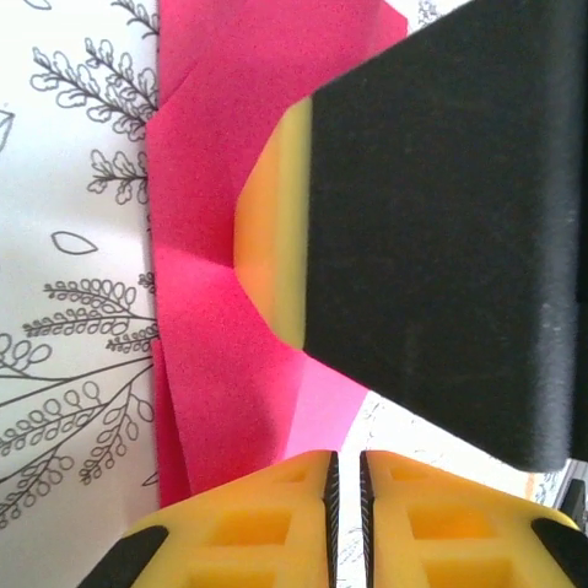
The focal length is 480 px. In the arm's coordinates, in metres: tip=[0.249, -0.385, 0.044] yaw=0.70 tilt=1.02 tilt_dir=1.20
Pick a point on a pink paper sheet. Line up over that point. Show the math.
Pink paper sheet: at (251, 404)
Going straight down, the gripper lands at: (255, 445)
Error right in the picture ≈ -0.002 m
Error up in the picture ≈ 0.011 m
Picture right, in the arm's axes = (cos(yaw), sin(yaw)) = (cos(0.70), sin(0.70)) = (0.765, 0.644)
Picture up, in the arm's axes = (-sin(yaw), cos(yaw)) = (-0.644, 0.765)
Move = error right × picture right + error up × picture up = -0.002 × (0.765, 0.644) + 0.011 × (-0.644, 0.765) = (-0.009, 0.007) m
Target = tip + move = (0.249, -0.385) + (-0.009, 0.007) = (0.240, -0.378) m
Distance to move = √((-0.009)² + 0.007²) = 0.011 m
Lined up before the move (within 0.02 m)? 0.011 < 0.02, so yes
